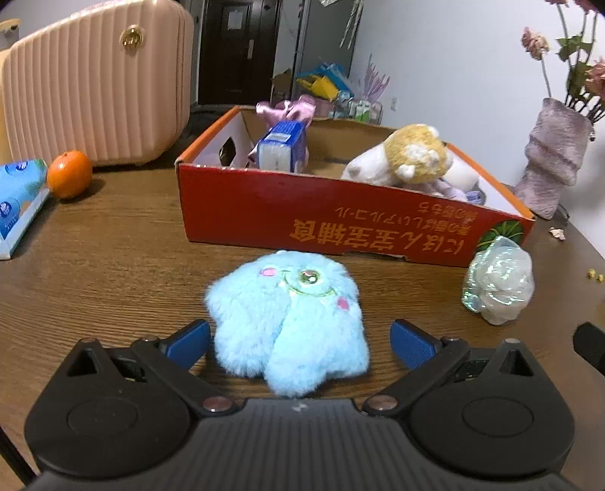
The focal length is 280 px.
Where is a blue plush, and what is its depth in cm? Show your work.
Pixel: (286, 312)
Edge pixels: (214, 338), (360, 310)
Span in pixels = √((360 - 214)² + (338 - 310)²) = 149 px
Physical span ≈ 7.7 cm
Distance from the camera = focal length × physical span / span in pixels = 280 × 7.7 / 149 = 14.5 cm
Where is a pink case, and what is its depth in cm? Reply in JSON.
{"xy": [95, 96], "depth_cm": 23.9}
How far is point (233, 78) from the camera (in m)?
3.78
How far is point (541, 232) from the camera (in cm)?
36.4
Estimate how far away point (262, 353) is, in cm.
12.9
